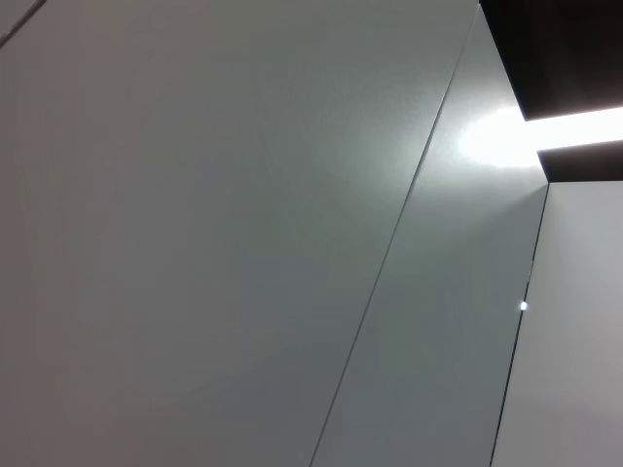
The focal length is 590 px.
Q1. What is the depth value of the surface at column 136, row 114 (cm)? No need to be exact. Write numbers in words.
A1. forty-three centimetres

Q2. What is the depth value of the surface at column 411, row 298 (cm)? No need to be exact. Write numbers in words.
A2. seventy centimetres

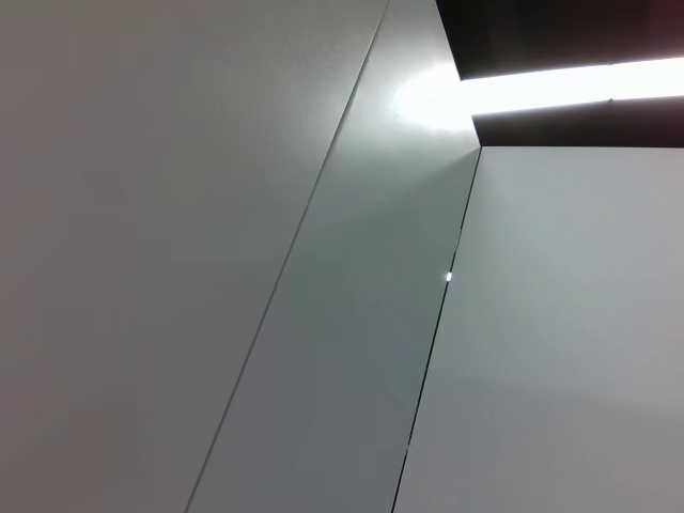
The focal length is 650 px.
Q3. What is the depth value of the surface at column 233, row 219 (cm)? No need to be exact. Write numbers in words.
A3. fifty-five centimetres

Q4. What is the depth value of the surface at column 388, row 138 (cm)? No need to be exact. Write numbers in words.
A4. eighty centimetres

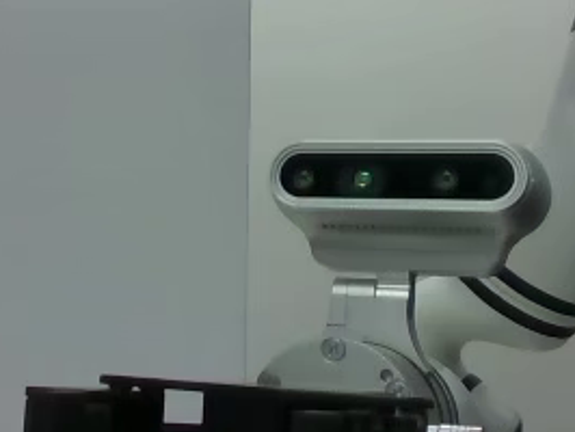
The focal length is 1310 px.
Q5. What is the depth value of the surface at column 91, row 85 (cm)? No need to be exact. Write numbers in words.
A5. eighty-eight centimetres

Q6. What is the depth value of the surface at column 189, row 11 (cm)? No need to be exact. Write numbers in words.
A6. eighty-eight centimetres

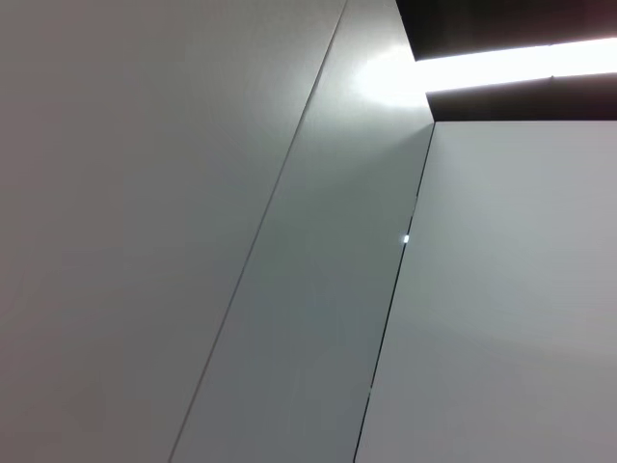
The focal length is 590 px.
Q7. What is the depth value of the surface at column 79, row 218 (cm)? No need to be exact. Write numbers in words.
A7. forty-four centimetres

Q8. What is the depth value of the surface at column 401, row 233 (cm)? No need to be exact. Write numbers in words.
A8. ninety-eight centimetres

